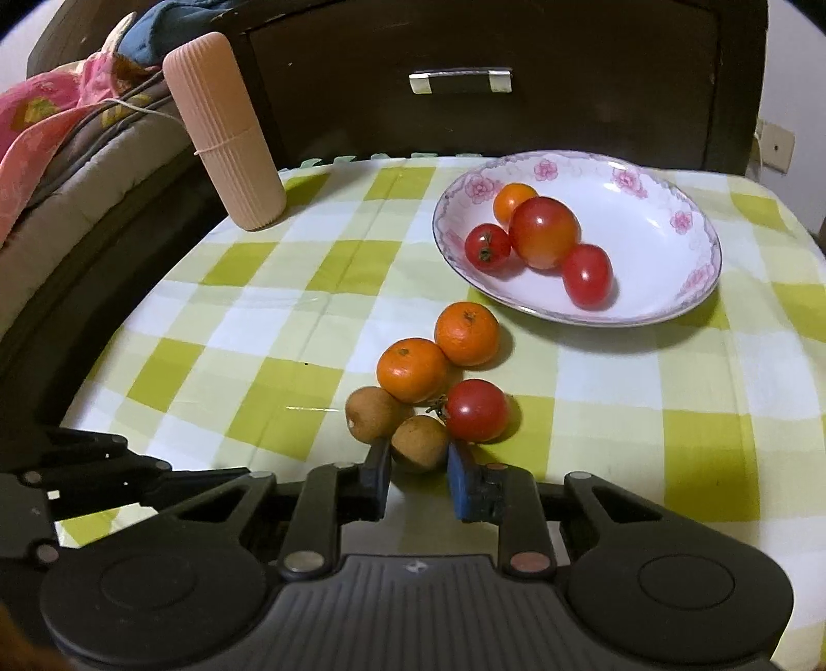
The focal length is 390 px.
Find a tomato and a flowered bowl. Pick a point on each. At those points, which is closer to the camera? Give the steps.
Tomato: at (475, 410), depth ≈ 16.0 cm
Flowered bowl: at (568, 154), depth ≈ 25.5 cm
Comparison: 16.0 < 25.5
Answer: tomato
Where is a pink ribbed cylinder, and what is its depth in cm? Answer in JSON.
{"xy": [226, 134], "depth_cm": 24.2}
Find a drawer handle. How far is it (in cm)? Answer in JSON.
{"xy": [459, 80], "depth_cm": 26.5}
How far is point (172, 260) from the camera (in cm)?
34.6
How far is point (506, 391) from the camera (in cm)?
18.7
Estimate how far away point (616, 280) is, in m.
0.207
